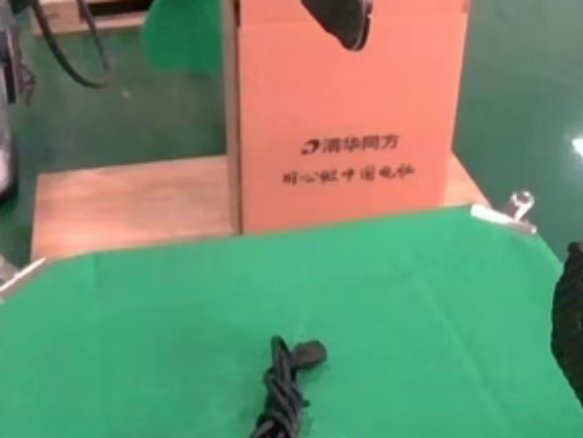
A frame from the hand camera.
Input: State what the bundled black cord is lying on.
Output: The bundled black cord is lying on the green cloth.
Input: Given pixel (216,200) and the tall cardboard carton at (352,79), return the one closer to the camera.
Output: the tall cardboard carton at (352,79)
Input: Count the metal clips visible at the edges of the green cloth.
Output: Two clips
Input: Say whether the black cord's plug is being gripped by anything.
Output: No, nothing is gripping it
